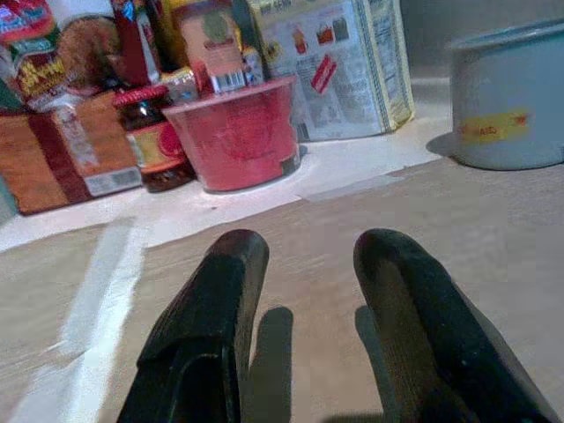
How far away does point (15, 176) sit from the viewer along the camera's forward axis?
41.2cm

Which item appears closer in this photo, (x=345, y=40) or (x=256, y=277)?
(x=256, y=277)

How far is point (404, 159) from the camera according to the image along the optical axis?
0.295 metres

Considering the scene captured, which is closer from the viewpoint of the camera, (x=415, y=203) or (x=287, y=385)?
(x=287, y=385)

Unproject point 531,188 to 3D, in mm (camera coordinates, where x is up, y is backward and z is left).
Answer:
(13, -201, -138)

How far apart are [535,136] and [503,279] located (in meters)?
0.118

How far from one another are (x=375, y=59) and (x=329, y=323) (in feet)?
0.978

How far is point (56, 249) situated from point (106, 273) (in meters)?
0.097

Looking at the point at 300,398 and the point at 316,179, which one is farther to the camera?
the point at 316,179

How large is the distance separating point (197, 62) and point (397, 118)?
213mm

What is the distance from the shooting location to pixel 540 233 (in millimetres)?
161

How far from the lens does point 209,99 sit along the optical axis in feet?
0.960

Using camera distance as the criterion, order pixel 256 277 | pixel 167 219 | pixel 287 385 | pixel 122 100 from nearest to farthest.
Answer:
1. pixel 256 277
2. pixel 287 385
3. pixel 167 219
4. pixel 122 100

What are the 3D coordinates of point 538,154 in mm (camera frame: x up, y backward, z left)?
(34, -215, -151)

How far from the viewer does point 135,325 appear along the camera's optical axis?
0.170 meters

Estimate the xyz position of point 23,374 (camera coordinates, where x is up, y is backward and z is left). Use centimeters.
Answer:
(-7.1, -15.5, 11.3)

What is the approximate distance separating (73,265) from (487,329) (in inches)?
10.52

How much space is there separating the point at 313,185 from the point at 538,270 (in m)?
0.177

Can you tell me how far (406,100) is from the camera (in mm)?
401

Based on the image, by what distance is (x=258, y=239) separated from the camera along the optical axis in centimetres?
10.3

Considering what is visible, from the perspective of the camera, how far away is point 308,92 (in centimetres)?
40.6

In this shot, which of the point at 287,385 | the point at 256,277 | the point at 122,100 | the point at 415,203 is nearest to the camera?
the point at 256,277

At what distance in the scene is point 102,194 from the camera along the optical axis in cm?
42.9
